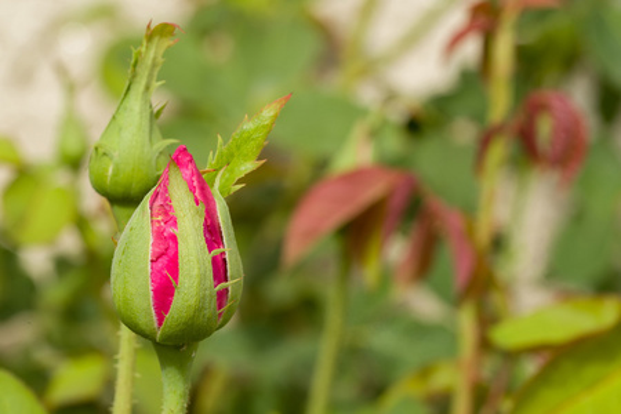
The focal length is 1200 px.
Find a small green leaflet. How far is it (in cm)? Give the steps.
Position in the image: (242, 149)
Edges: (211, 186), (289, 94)
Size in the image = √((289 − 211)² + (186 − 94)²) = 121 px
Actual size ≈ 1.5 cm
Distance from the camera = focal length × actual size / size in the image = 1200 × 1.5 / 121 = 14.9 cm
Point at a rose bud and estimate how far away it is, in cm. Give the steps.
Position in the image: (177, 260)
Edges: (170, 344), (185, 148)
Size in the image = √((185 − 170)² + (344 − 148)²) = 197 px
Actual size ≈ 2.3 cm
Distance from the camera = focal length × actual size / size in the image = 1200 × 2.3 / 197 = 14.0 cm
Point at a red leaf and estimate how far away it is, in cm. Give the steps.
Position in the image: (336, 206)
Edges: (283, 247), (395, 170)
Size in the image = √((395 − 283)² + (247 − 170)²) = 136 px
Actual size ≈ 2.7 cm
Distance from the camera = focal length × actual size / size in the image = 1200 × 2.7 / 136 = 23.8 cm
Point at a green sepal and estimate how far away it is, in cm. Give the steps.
Position in the image: (192, 271)
Edges: (173, 162), (192, 341)
Size in the image = √((192 − 173)² + (341 − 162)²) = 180 px
Actual size ≈ 2.1 cm
Distance from the camera = focal length × actual size / size in the image = 1200 × 2.1 / 180 = 14.0 cm
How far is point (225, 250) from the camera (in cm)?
14.2
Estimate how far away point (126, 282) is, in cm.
14.3
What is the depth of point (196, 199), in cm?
14.2
